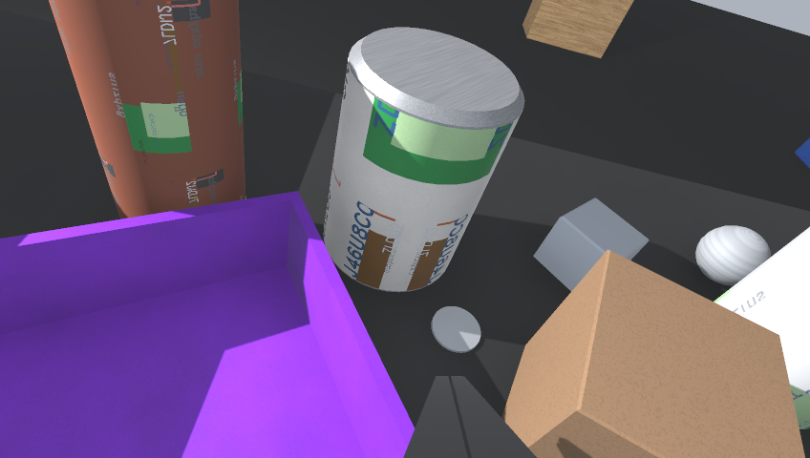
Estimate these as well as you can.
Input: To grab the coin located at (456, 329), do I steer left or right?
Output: right
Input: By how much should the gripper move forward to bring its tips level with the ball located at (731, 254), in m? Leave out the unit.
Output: 0.166
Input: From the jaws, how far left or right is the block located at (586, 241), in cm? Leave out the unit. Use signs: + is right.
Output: +8.6
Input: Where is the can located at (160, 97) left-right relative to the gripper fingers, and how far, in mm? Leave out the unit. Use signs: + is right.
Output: -89
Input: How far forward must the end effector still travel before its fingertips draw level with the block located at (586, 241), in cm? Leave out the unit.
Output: 13.2
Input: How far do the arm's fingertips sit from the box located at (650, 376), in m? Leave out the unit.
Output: 0.067
